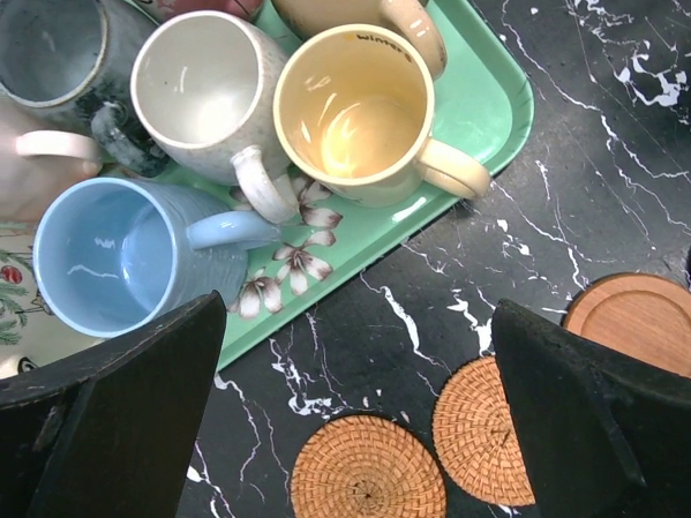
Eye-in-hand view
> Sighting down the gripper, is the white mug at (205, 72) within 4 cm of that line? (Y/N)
N
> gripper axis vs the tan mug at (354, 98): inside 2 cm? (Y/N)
N
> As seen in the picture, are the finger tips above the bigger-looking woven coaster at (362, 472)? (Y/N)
Y
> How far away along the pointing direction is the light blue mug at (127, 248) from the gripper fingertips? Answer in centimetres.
13.0
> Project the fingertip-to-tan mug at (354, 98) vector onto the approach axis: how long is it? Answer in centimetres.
18.5
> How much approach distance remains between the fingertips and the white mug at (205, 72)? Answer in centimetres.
18.3
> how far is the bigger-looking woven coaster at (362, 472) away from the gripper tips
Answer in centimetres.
20.9
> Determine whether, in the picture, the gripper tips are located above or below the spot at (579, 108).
below
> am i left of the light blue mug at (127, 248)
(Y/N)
N
